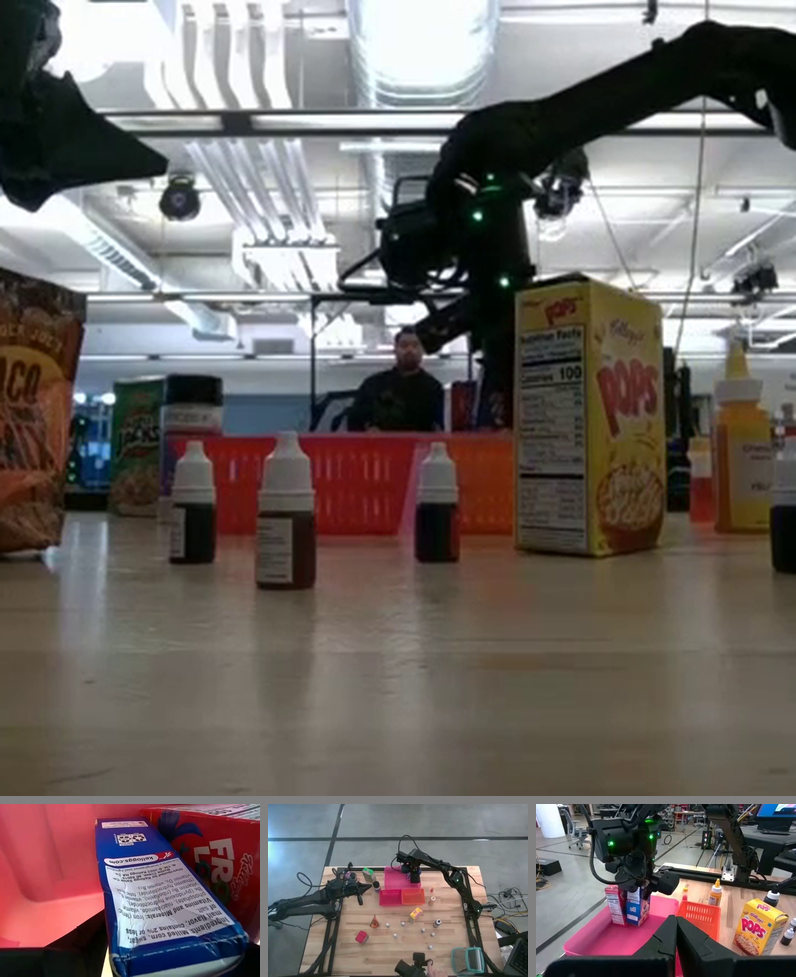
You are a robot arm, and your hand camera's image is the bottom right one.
Compared with the fingertips, the pink tray at (595,939) sits off to the side by 18 cm to the left.
The fingertips would draw level with the pink tray at (595,939) after a forward move of 25 cm.
